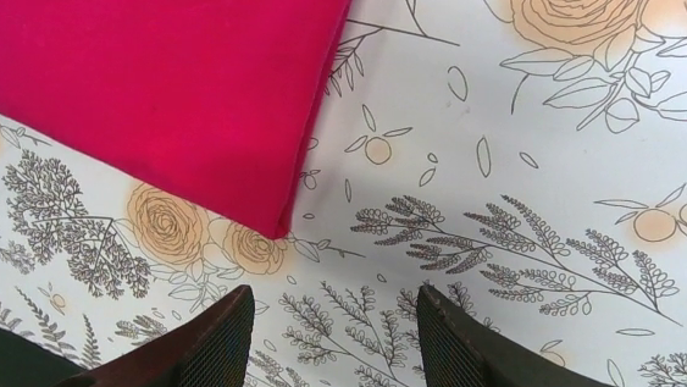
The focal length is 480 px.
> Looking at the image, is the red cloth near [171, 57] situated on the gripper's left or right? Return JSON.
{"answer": "left"}
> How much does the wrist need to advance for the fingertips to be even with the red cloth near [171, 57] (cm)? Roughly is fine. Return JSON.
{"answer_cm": 7}
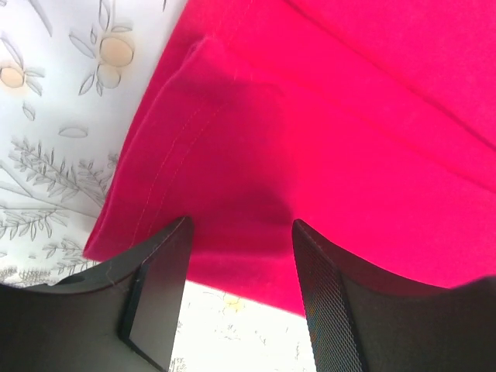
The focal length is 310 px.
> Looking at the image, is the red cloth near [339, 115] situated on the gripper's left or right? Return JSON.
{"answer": "right"}
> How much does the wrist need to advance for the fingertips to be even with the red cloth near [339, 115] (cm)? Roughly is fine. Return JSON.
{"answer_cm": 3}
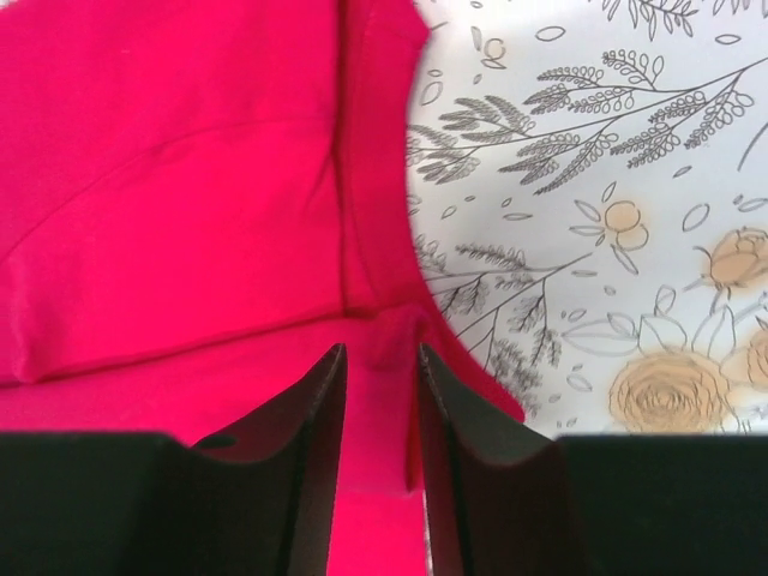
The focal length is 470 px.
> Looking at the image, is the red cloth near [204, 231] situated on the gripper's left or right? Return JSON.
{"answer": "left"}
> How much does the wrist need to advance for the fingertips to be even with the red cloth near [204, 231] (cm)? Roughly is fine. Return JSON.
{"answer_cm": 6}
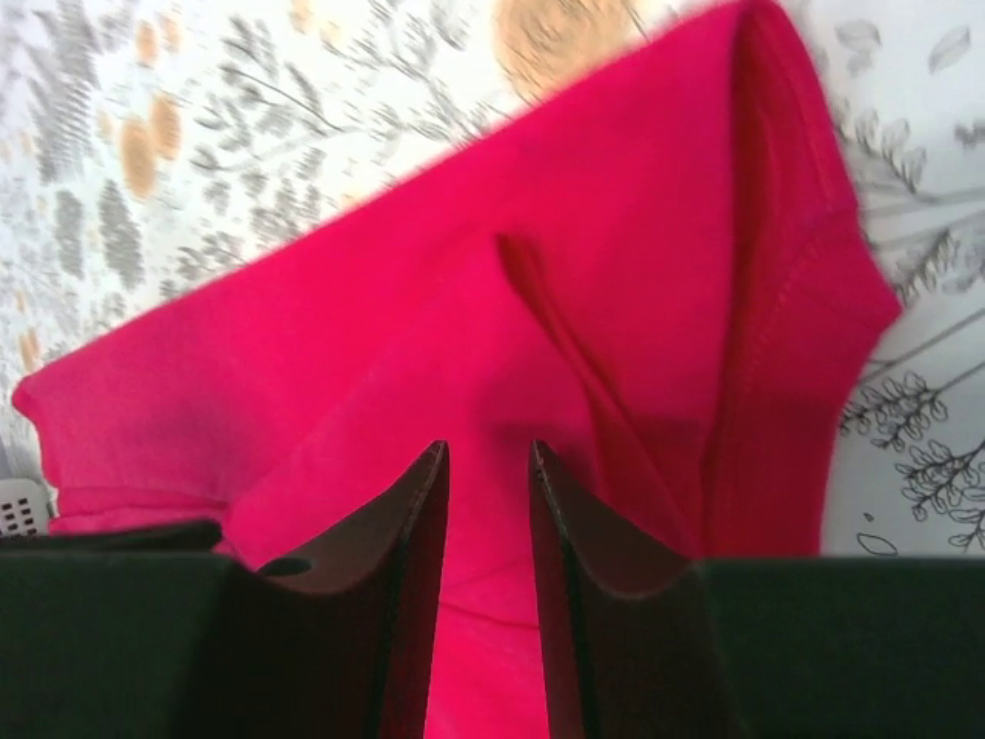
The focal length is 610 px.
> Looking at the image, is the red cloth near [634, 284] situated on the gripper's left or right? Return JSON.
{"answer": "right"}
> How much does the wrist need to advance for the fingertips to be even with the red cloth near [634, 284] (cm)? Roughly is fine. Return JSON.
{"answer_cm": 2}
